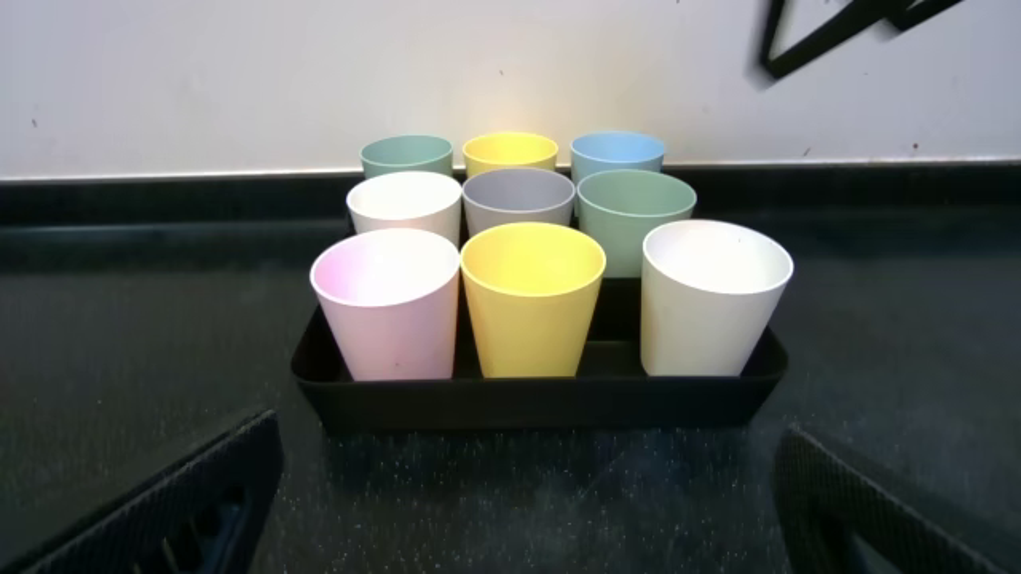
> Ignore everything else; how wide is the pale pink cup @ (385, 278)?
0.067 m.
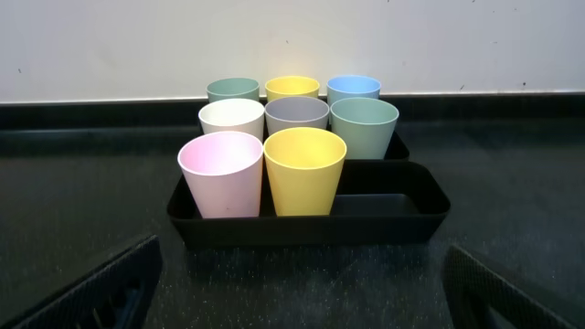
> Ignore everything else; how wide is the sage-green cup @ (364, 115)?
0.067 m.
